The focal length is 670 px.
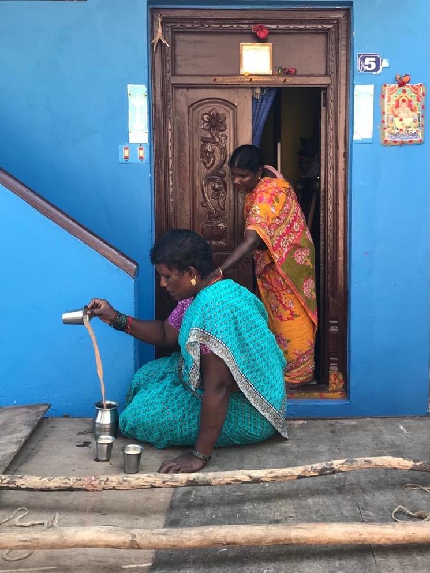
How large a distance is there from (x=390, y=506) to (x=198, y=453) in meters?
0.89

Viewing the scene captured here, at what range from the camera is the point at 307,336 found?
15.3 feet

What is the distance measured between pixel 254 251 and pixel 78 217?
1189mm

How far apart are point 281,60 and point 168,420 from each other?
248 cm

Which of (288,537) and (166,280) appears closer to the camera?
(288,537)

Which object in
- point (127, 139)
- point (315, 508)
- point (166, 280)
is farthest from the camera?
point (127, 139)

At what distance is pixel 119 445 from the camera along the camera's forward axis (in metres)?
3.51

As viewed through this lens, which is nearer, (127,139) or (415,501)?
(415,501)

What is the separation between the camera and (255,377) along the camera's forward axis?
3.31 m

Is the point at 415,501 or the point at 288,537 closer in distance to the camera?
the point at 288,537

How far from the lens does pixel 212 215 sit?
4586 mm

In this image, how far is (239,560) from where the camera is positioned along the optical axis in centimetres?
251

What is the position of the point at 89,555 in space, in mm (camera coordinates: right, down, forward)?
(-478, 1022, 2555)

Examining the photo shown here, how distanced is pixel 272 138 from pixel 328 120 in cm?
175

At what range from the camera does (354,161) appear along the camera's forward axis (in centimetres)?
438

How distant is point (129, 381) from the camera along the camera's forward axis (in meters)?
3.92

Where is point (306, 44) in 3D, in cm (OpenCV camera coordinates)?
(60, -159, 441)

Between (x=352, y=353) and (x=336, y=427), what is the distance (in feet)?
2.78

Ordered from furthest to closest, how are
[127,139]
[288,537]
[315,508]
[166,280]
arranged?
1. [127,139]
2. [166,280]
3. [315,508]
4. [288,537]

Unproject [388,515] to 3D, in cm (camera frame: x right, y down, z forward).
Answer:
(71, 94, 277)

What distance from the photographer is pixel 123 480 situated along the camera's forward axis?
283cm

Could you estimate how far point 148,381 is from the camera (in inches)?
147

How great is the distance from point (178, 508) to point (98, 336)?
1312 millimetres
